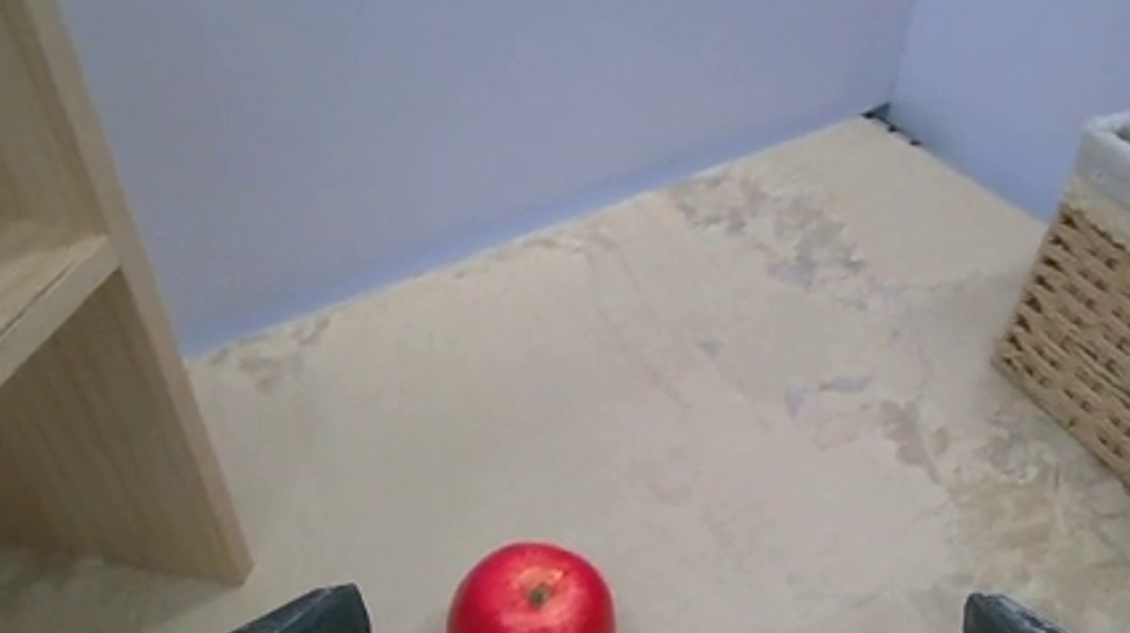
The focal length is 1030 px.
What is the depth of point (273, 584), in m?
0.528
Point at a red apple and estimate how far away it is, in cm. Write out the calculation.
Location: (531, 623)
Edge pixels: (447, 630), (613, 630)
Size in pixels = 613 − 447 = 166 px
True size ≈ 7.4 cm
Depth = focal length × true size ÷ size in pixels = 1030 × 7.4 ÷ 166 = 45.9 cm
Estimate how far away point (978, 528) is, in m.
0.606
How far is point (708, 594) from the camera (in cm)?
55.2
